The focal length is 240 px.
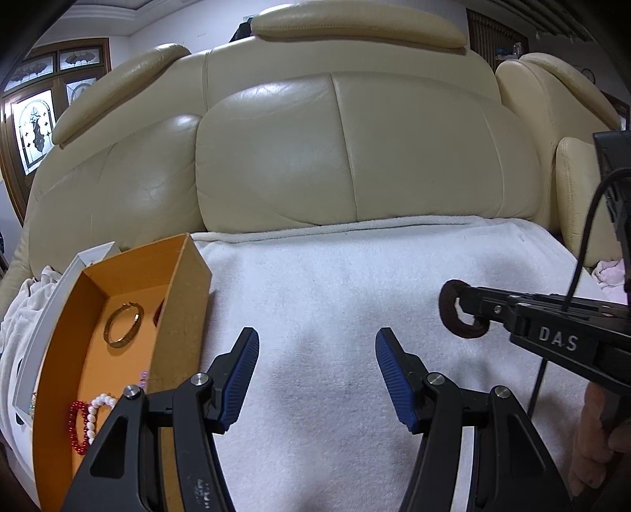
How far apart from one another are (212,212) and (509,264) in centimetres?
43.2

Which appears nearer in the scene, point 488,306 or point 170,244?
point 488,306

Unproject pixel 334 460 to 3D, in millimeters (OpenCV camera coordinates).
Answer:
(13, 125, 122)

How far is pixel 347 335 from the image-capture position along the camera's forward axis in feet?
0.642

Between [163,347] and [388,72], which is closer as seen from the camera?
[163,347]

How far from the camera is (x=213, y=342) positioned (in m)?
0.202

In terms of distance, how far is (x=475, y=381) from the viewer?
14.6cm

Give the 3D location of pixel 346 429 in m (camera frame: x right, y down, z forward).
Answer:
(0.021, 0.108, 0.138)

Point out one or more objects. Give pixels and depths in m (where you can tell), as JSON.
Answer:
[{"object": "red bead bracelet", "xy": [77, 427]}, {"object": "orange box", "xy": [99, 343]}, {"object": "gold bangle", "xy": [123, 325]}, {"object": "white towel", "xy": [355, 284], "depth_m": 0.241}, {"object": "white pearl bracelet", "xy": [97, 414]}]

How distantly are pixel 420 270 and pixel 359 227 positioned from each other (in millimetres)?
108

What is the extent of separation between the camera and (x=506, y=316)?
0.320ft

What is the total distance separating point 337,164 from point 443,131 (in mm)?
181

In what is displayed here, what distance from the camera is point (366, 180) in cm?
30.0

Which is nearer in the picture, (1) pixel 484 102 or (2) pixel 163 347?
(2) pixel 163 347

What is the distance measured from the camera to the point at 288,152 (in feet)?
0.997

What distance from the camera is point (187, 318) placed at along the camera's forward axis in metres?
0.183

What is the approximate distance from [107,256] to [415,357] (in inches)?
16.86

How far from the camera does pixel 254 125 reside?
1.018 ft
